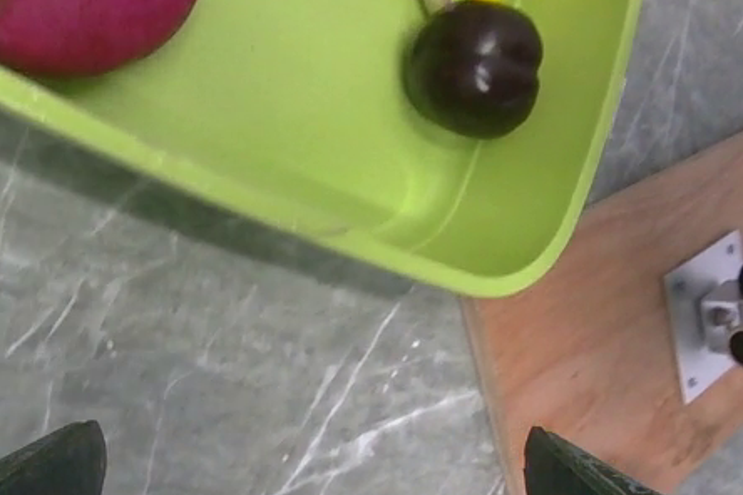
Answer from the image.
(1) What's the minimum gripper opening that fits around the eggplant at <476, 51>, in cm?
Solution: 6.1 cm
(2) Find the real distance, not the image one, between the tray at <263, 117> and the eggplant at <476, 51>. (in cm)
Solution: 10.0 cm
